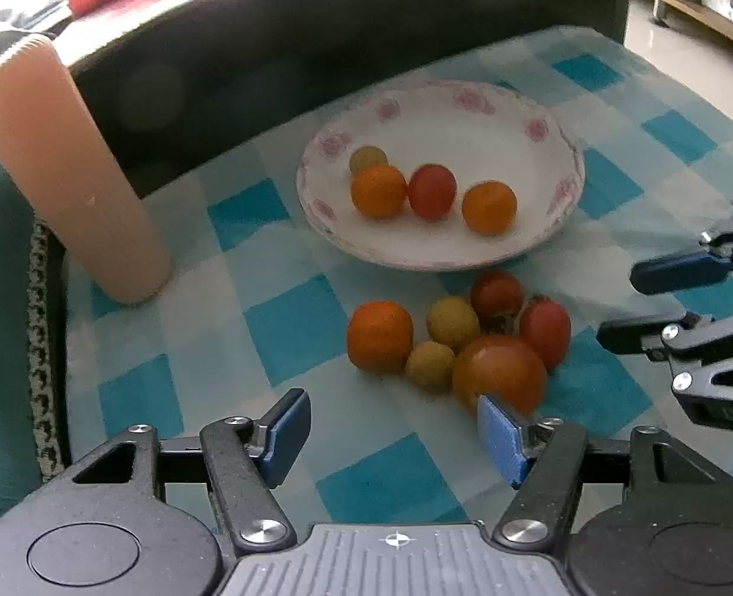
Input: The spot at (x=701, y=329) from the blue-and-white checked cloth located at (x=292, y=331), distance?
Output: 8.0 inches.
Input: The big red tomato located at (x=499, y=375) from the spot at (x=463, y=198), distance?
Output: 4.5 inches.
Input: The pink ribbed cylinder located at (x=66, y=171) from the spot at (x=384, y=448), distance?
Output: 8.6 inches.
